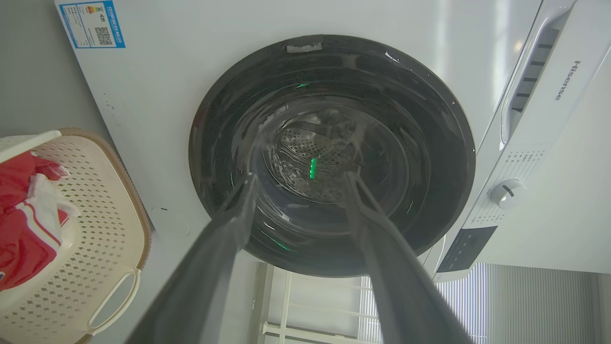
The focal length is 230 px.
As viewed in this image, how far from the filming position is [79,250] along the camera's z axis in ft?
1.446

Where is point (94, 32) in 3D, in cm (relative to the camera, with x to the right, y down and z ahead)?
(-36.2, -22.9, 38.1)

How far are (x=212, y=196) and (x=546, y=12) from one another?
59.4 centimetres

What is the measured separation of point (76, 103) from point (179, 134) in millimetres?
206

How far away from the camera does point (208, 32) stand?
353mm

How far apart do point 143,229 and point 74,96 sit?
287 millimetres

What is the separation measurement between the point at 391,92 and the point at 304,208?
1.072ft

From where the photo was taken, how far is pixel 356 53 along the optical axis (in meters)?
0.312

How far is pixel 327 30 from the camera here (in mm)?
324

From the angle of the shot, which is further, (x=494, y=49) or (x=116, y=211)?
(x=116, y=211)

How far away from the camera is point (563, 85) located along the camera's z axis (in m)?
0.325

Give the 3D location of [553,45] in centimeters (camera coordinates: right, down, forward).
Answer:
(33.9, -16.3, 29.5)

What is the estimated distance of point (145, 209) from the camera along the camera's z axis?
58.4 cm

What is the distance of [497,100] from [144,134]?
637 mm

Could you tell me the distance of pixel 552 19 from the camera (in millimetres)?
280

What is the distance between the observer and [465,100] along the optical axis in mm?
354

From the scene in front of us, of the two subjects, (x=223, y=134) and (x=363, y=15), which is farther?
(x=223, y=134)

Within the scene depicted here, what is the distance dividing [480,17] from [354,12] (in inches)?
6.53

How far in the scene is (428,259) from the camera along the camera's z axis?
56.6 cm

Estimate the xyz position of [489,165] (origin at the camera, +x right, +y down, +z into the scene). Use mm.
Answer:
(338, 0, 418)
